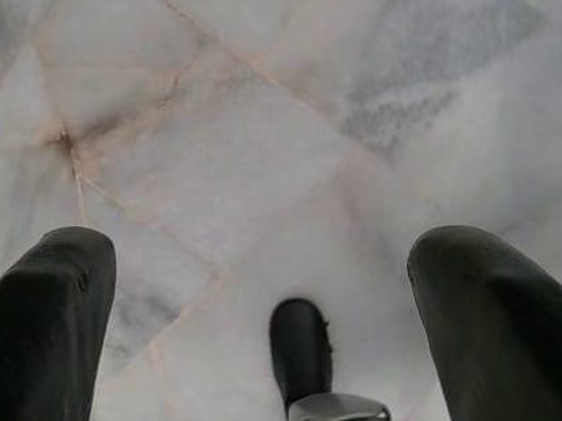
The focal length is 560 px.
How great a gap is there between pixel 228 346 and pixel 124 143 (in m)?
0.278

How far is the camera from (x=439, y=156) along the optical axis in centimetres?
67.7

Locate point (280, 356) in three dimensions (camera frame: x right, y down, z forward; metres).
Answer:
(-0.001, 0.169, 0.645)

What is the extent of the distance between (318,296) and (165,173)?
9.29 inches

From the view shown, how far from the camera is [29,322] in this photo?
65mm

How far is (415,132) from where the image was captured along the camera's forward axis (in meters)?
0.678

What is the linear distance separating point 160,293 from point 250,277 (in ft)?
0.367

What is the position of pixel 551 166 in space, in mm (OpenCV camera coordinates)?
(313, -50, 679)

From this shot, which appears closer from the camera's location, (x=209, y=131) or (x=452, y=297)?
(x=452, y=297)

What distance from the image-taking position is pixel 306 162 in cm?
67.5

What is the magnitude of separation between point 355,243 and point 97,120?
1.142 ft

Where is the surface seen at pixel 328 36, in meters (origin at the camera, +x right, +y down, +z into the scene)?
(0.056, -0.209, 0.679)

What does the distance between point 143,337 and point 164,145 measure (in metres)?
0.237

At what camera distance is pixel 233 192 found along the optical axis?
67.3 cm

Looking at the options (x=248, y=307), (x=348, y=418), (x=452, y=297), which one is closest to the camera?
(x=452, y=297)

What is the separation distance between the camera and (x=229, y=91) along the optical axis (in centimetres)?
67.6

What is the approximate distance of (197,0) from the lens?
0.679 meters

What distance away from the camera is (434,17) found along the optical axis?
26.85 inches

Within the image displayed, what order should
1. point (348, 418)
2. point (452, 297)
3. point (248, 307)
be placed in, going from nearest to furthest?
point (452, 297) < point (348, 418) < point (248, 307)

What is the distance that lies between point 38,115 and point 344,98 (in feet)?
1.240

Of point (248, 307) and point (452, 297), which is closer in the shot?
point (452, 297)

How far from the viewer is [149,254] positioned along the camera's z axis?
2.204ft

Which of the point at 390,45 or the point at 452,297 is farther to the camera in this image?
the point at 390,45
